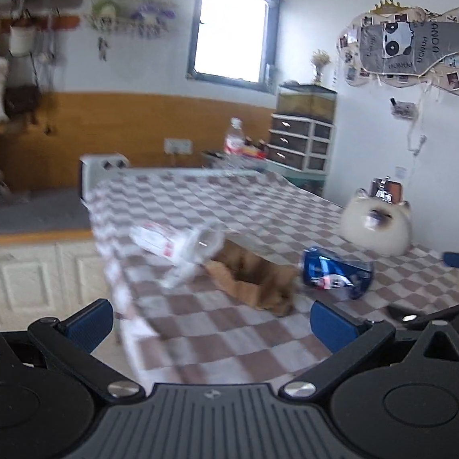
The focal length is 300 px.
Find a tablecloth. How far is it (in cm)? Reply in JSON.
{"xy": [232, 204], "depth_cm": 75.8}
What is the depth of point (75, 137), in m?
1.460
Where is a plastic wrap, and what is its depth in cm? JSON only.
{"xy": [180, 248], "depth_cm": 38.1}
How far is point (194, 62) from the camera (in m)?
1.594
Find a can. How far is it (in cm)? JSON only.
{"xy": [337, 274], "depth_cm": 36.3}
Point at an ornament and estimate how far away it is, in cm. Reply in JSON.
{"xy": [377, 226], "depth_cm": 55.3}
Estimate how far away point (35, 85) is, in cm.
122.4
